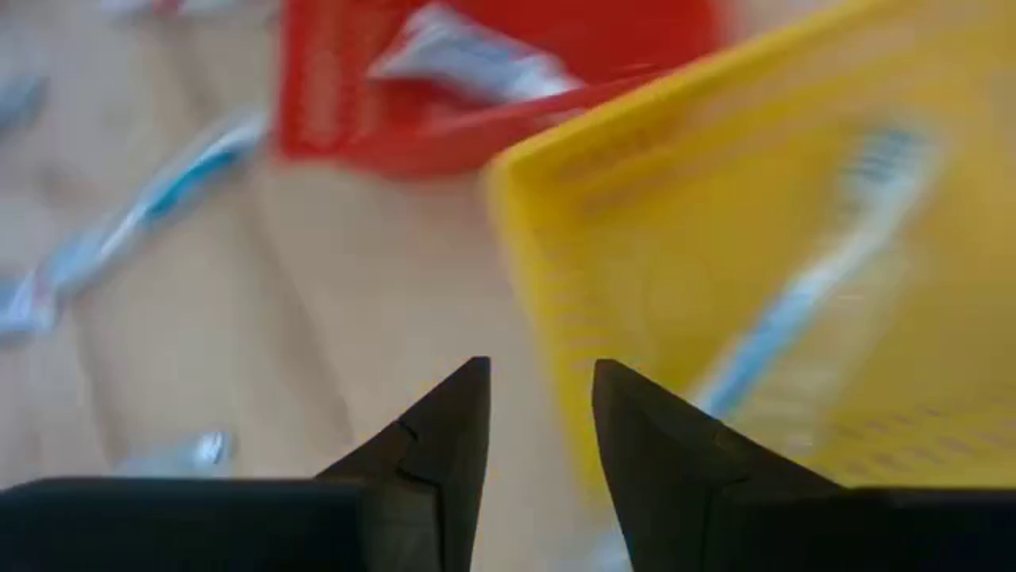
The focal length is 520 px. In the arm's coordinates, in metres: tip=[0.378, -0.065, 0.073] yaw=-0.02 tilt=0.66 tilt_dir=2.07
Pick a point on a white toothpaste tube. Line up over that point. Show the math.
White toothpaste tube: at (453, 53)
Where the gripper would land: (615, 383)
Offset right in the image ≈ -0.057 m
Offset up in the image ≈ 0.130 m
Image right, in the arm's axes = (cos(yaw), sin(yaw)) = (cos(-0.02), sin(-0.02)) = (1.000, -0.020)
Image up, in the arm's axes = (-sin(yaw), cos(yaw)) = (0.020, 1.000)
Move = offset right · image right + offset up · image up = -0.057 · (1.000, -0.020) + 0.130 · (0.020, 1.000) = (-0.054, 0.131) m
Goal = tip + move = (0.378, -0.065) + (-0.054, 0.131) = (0.324, 0.066) m
Distance to move = √((-0.054)² + 0.131²) = 0.142 m
Lined up before moving (within 0.02 m)? 0.142 ≥ 0.02, so no
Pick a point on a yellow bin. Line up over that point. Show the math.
Yellow bin: at (661, 204)
Where the gripper would land: (615, 383)
Offset right in the image ≈ 0.019 m
Offset up in the image ≈ 0.061 m
Image right, in the arm's axes = (cos(yaw), sin(yaw)) = (cos(-0.02), sin(-0.02)) = (1.000, -0.020)
Image up, in the arm's axes = (-sin(yaw), cos(yaw)) = (0.020, 1.000)
Move = offset right · image right + offset up · image up = 0.019 · (1.000, -0.020) + 0.061 · (0.020, 1.000) = (0.020, 0.061) m
Goal = tip + move = (0.378, -0.065) + (0.020, 0.061) = (0.398, -0.004) m
Distance to move = √(0.020² + 0.061²) = 0.064 m
Lined up before moving (within 0.02 m)? 0.064 ≥ 0.02, so no
